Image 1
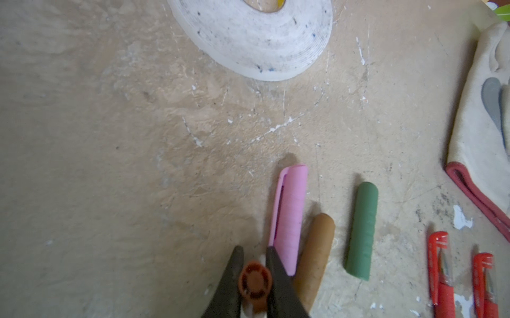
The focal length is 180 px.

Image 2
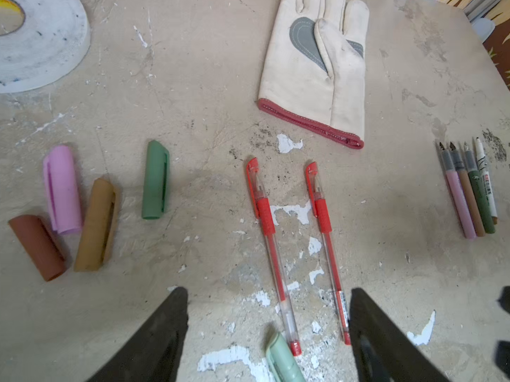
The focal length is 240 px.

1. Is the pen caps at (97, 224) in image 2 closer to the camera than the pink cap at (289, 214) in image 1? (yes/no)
no
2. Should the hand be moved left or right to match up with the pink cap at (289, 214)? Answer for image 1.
right
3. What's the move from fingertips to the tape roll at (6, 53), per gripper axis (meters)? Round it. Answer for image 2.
0.19 m left, 0.08 m up, 0.13 m forward
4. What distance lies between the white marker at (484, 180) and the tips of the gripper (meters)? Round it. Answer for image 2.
0.39 m
